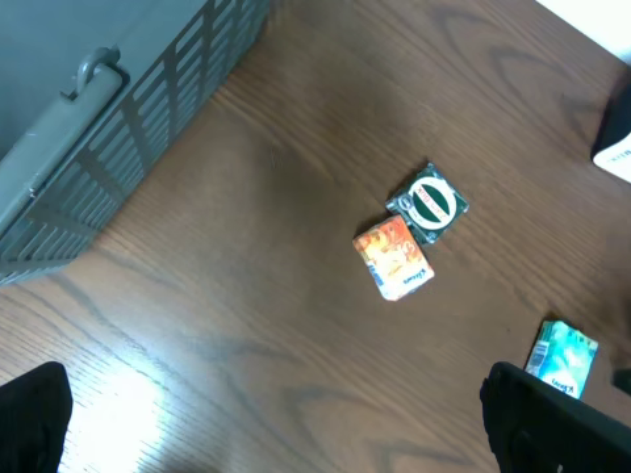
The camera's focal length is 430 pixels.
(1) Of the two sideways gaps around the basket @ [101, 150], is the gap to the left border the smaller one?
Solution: yes
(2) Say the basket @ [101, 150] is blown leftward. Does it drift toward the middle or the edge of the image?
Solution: the edge
